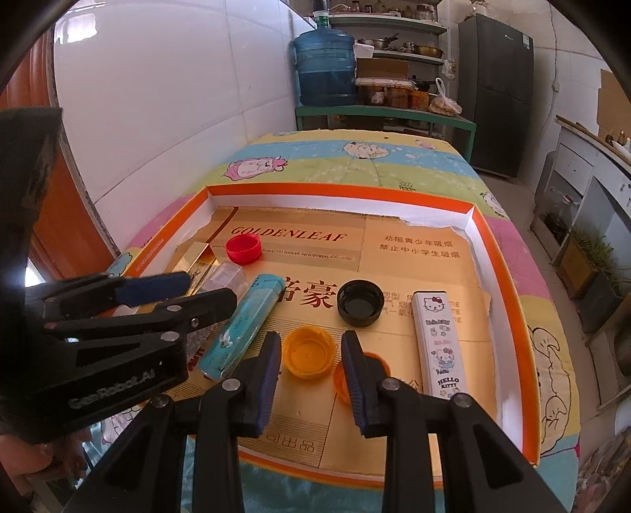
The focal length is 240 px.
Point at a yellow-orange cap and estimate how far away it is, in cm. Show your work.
Location: (310, 357)
Opposite edges: (309, 381), (310, 325)
Size in pixels = √((310 - 309)² + (381 - 325)²) = 56 px
True size ≈ 3.3 cm
Distance from the camera = focal length × true size / size in pixels = 240 × 3.3 / 56 = 14.1 cm
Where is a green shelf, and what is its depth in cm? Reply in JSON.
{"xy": [385, 115], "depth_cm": 83.6}
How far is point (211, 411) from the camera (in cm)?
6.3
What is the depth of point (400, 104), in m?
0.837
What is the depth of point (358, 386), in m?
0.080
